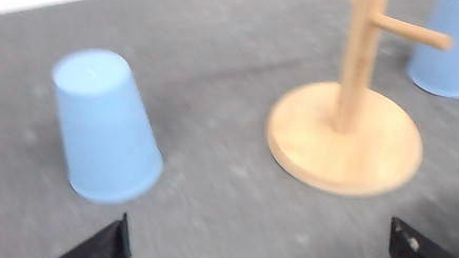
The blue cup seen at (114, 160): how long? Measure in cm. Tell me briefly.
The longest side of the blue cup seen at (114, 160) is approximately 13.1 cm.
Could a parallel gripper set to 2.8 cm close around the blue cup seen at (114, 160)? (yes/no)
no
